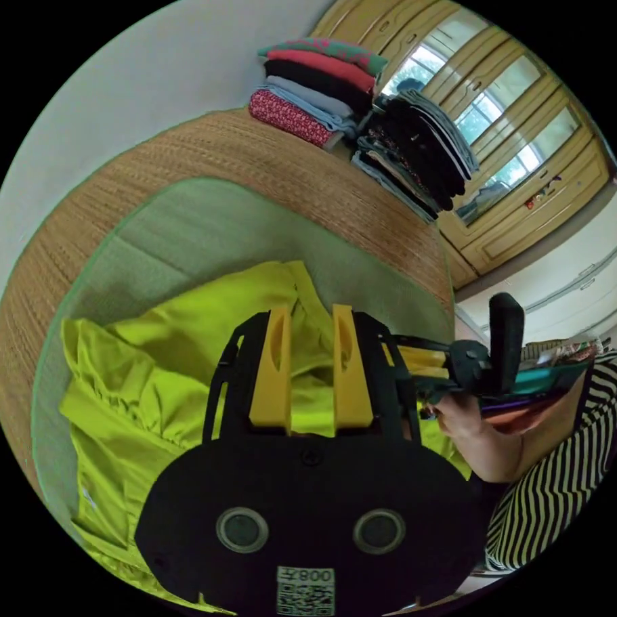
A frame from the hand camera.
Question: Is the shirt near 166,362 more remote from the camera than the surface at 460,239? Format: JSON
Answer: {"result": false}

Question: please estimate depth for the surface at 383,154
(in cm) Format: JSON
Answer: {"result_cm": 44.5}

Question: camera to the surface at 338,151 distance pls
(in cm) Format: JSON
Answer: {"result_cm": 50.9}

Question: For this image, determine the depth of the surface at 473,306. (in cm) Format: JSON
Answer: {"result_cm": 115.9}

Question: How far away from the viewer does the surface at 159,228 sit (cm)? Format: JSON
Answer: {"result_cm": 20.4}

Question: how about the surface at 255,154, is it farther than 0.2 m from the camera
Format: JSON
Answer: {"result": true}

